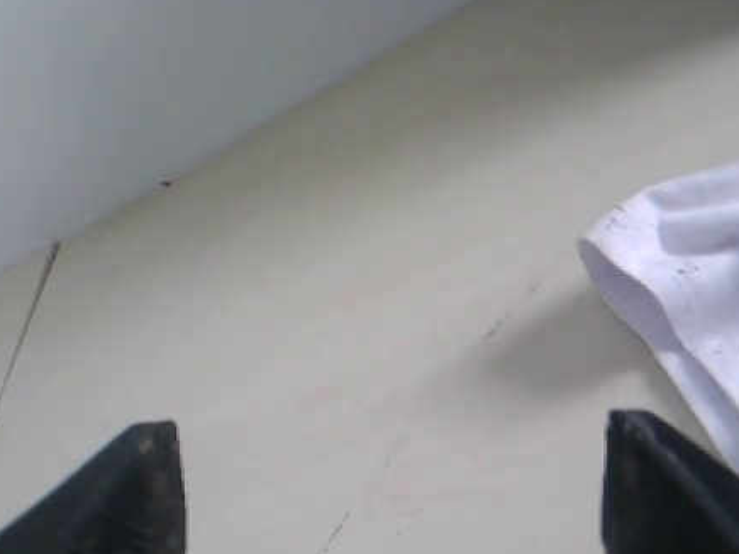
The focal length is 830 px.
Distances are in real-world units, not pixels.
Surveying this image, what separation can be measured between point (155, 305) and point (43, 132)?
0.204 meters

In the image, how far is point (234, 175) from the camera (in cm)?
64.8

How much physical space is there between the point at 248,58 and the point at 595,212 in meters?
0.352

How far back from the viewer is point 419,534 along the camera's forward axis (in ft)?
1.049

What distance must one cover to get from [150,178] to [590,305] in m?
0.460

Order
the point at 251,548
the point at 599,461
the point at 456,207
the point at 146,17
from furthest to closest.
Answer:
the point at 146,17, the point at 456,207, the point at 251,548, the point at 599,461

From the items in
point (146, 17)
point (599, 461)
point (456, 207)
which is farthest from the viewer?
point (146, 17)

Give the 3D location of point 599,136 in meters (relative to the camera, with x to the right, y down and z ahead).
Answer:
(0.121, -0.074, 0.435)

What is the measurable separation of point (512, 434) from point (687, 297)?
8.8 cm

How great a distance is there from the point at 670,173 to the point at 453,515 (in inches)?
7.37

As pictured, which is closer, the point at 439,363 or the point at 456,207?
the point at 439,363

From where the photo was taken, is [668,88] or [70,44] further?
[70,44]

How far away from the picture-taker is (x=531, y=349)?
0.355 m

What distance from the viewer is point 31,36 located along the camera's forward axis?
61.6cm

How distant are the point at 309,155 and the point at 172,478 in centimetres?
50.3

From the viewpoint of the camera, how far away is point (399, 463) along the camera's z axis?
1.149 feet

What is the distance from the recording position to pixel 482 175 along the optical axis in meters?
0.466

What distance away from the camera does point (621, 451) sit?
11.0 centimetres

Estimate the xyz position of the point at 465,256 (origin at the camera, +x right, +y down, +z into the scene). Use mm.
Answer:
(49, -10, 423)

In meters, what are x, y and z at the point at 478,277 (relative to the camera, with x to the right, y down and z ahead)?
(0.053, 0.000, 0.407)

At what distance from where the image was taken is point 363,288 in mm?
450

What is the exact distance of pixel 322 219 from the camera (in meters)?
0.528

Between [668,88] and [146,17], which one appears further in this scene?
[146,17]
